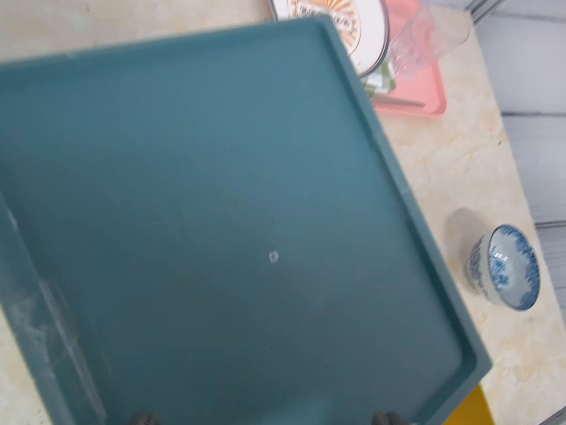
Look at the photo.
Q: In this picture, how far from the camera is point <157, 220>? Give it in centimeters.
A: 12.1 cm
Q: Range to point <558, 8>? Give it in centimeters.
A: 63.6 cm
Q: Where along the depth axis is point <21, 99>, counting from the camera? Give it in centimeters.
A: 10.8 cm
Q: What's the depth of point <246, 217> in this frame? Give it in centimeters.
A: 13.8 cm
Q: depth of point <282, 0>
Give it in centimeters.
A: 46.1 cm
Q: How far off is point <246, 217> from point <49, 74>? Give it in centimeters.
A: 8.7 cm
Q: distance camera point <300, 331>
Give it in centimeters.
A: 13.8 cm
